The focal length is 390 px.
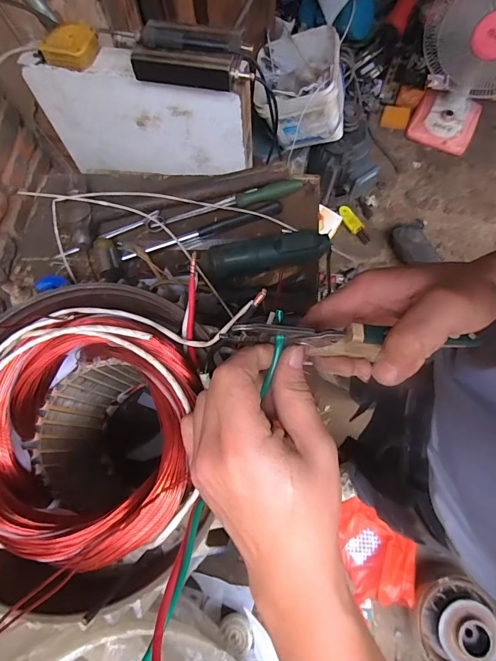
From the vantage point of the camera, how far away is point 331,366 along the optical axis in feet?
0.917

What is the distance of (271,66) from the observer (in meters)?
1.063

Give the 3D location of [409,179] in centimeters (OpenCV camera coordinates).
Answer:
(62.7, -59.1, 149.2)

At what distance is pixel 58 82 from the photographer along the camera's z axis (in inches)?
23.29

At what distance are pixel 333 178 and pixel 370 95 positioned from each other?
0.537m

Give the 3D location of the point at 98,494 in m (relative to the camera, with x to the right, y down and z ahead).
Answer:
(-0.151, 0.164, 0.402)

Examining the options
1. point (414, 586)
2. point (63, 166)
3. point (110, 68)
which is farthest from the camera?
point (414, 586)

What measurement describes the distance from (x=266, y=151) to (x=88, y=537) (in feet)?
3.756

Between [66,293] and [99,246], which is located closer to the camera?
[66,293]

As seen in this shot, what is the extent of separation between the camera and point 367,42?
1.469 metres

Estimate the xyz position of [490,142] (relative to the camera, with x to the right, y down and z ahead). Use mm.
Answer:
(939, -730, 1477)

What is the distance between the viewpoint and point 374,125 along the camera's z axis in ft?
5.173

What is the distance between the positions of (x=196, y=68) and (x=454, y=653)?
1451 mm

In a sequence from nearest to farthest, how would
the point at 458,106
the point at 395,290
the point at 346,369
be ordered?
the point at 395,290 < the point at 346,369 < the point at 458,106

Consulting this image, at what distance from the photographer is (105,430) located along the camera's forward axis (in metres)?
0.478

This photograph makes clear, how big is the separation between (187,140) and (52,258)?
11.82 inches

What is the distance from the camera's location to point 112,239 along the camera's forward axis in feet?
1.982

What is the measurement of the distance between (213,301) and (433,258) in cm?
113.2

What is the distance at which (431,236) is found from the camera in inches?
56.25

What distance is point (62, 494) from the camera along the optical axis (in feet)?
1.064

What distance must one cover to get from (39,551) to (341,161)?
1249 millimetres

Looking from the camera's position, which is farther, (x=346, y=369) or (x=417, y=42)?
(x=417, y=42)

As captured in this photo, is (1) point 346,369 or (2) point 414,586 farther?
(2) point 414,586
